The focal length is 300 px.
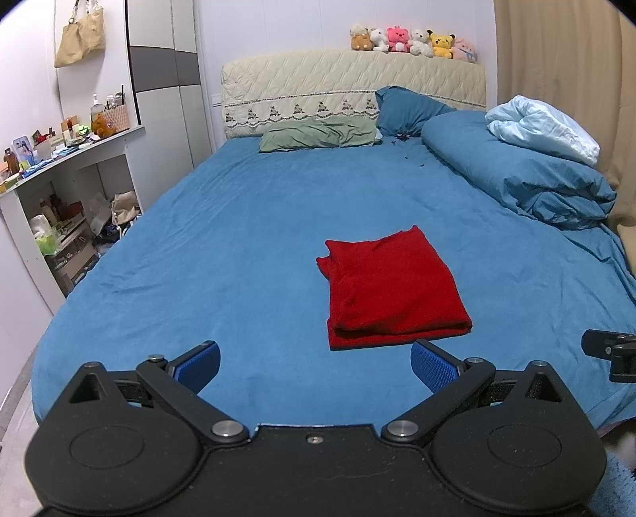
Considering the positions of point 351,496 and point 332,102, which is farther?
point 332,102

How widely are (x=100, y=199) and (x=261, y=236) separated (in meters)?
1.030

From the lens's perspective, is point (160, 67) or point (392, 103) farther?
point (392, 103)

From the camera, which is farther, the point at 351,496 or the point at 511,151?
the point at 511,151

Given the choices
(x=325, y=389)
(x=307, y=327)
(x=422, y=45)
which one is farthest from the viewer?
(x=422, y=45)

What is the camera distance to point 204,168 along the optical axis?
121.6cm

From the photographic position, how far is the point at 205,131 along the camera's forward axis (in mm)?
1737

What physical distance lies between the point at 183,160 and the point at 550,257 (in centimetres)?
172.4

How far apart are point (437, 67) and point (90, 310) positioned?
216.8 centimetres

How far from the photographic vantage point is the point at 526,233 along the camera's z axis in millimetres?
627

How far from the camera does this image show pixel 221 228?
75.0 cm

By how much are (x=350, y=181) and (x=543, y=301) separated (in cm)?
73.1

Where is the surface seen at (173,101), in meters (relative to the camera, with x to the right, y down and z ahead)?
(-0.792, -0.944, 1.272)

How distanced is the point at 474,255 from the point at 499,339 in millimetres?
243

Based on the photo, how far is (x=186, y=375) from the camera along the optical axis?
0.330 feet

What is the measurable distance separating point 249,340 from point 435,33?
2268mm

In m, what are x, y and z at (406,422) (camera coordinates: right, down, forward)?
(0.021, 0.036, 0.061)

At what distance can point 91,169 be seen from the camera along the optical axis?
101.7cm

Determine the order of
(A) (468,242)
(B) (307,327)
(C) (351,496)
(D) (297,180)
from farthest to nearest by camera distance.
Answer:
(D) (297,180) → (A) (468,242) → (B) (307,327) → (C) (351,496)

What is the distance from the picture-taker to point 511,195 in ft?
2.346

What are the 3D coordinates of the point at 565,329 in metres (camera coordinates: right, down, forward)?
(0.422, 0.096, 0.358)

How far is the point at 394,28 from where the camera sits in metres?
1.395

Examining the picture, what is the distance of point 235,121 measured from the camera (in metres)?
1.696
